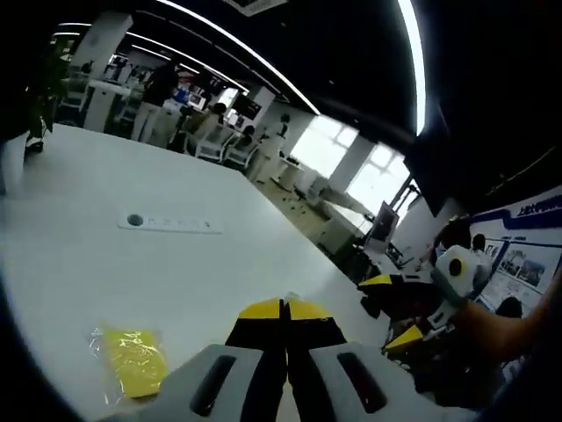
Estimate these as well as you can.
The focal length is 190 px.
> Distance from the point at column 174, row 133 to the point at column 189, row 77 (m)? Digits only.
3.39
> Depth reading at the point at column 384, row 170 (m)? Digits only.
4.35
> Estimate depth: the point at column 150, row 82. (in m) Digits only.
1.48
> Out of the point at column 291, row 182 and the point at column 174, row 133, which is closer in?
point at column 174, row 133
